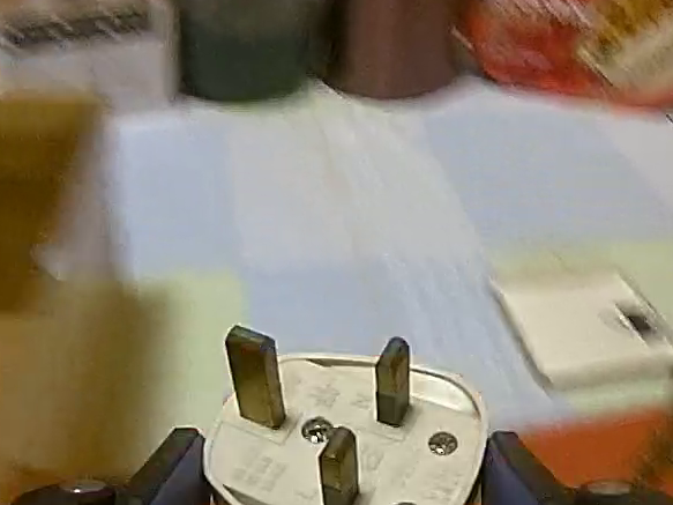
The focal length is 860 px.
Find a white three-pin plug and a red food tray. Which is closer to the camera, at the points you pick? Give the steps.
White three-pin plug: at (343, 470), depth ≈ 13.1 cm
Red food tray: at (591, 26), depth ≈ 66.3 cm
Comparison: 13.1 < 66.3
Closer: white three-pin plug
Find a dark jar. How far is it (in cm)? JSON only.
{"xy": [245, 2], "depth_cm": 60.1}
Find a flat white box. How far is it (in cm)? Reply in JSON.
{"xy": [585, 320], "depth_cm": 45.9}
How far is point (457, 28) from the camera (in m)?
0.670
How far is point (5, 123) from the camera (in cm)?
36.6
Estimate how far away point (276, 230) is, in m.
0.513
